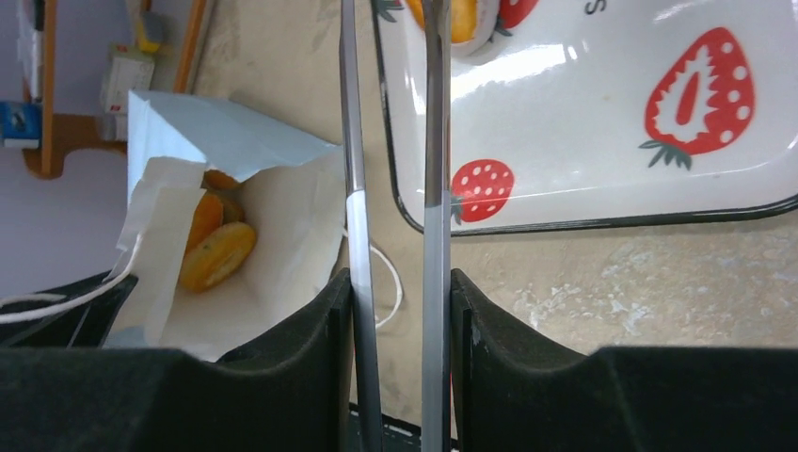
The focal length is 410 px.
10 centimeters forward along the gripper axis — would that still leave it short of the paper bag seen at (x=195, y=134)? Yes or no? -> Yes.
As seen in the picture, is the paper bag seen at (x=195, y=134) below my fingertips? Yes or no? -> No.
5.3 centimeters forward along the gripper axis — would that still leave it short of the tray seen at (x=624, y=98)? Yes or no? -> Yes.
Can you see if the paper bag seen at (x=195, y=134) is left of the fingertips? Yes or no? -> Yes.
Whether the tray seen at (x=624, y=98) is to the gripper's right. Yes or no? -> Yes.
